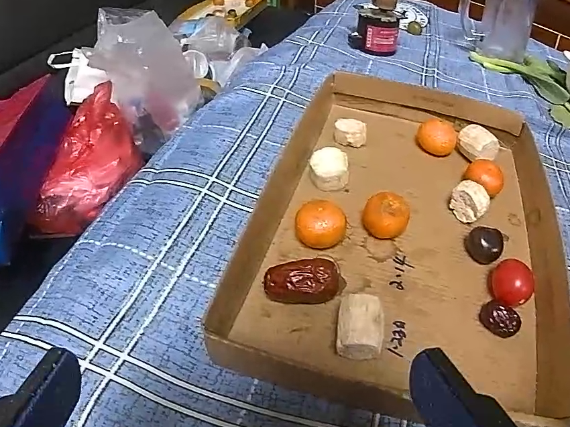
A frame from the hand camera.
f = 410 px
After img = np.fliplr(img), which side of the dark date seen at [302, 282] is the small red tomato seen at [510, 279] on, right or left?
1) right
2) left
2)

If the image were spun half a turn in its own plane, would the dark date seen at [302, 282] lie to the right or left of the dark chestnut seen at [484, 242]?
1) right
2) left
1)

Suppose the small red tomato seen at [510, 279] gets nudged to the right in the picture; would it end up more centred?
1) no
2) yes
1)

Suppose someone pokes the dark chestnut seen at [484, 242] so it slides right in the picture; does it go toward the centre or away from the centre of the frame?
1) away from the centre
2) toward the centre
1)

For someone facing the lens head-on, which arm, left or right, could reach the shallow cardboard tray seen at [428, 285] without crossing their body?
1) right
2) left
2)

